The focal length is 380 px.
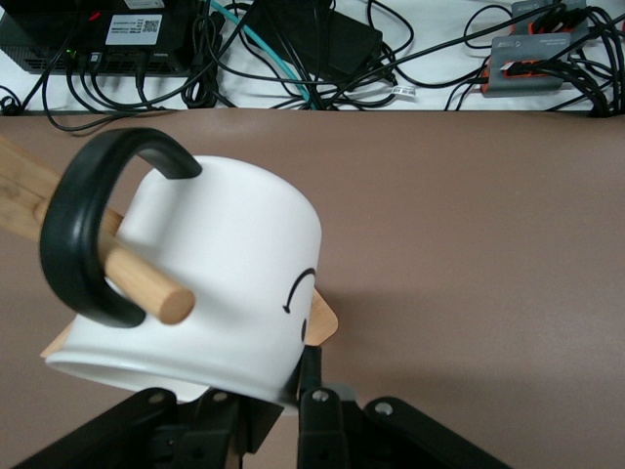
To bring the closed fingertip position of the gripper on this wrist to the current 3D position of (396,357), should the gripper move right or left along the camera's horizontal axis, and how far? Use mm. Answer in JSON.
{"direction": "right", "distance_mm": 96}

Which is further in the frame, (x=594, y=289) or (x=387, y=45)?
(x=387, y=45)

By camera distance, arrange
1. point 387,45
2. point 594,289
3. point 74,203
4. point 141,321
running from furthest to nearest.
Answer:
point 387,45 > point 594,289 > point 141,321 > point 74,203

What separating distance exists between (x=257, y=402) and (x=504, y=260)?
379mm

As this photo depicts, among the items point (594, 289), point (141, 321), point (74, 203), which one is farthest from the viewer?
point (594, 289)

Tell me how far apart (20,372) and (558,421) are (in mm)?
572

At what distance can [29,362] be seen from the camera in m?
0.421

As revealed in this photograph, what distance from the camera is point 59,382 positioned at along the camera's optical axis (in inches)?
16.23

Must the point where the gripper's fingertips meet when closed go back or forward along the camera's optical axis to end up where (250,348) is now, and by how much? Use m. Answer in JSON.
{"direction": "back", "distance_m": 0.043}

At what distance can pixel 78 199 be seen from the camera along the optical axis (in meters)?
0.085

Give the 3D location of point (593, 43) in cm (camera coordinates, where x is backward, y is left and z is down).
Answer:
(-49.7, -36.7, -25.8)

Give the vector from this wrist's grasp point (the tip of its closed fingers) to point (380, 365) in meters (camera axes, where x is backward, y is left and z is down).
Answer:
(-0.233, -0.078, 0.071)

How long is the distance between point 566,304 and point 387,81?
348mm

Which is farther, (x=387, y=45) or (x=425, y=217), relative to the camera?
(x=387, y=45)

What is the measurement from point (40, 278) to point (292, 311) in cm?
44.6

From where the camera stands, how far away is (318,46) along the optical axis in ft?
1.592

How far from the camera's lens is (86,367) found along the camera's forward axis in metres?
0.135

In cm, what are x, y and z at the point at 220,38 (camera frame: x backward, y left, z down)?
(-53.0, 13.4, -28.2)

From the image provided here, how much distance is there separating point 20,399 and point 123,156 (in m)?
0.457

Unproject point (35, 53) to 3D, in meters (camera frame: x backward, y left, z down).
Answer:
(-0.526, 0.392, -0.259)

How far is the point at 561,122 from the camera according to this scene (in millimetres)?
467

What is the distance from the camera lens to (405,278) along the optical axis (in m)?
0.423

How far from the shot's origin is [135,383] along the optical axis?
165 millimetres

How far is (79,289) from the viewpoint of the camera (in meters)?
0.086

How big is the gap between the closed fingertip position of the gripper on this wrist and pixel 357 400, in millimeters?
251

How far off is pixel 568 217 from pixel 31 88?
73.4 centimetres

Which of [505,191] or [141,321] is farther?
[505,191]
